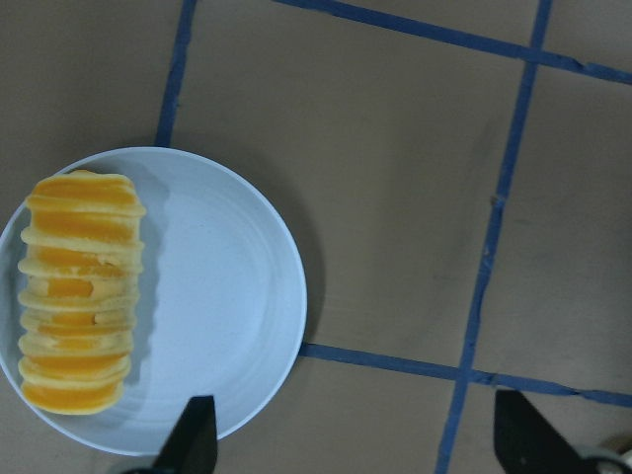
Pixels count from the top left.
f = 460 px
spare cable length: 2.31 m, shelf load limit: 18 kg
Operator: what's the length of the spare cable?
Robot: 2.31 m
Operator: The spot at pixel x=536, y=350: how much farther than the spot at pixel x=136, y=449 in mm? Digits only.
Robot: 46
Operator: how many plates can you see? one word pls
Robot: One
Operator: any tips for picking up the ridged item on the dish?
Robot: Grip it gently across its narrow width, since it may be soft and squash easily.
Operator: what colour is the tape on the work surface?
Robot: The tape is dark blue.
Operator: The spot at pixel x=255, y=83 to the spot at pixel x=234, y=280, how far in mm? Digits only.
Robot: 137
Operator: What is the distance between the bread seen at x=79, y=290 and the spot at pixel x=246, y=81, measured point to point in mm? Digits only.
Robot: 172
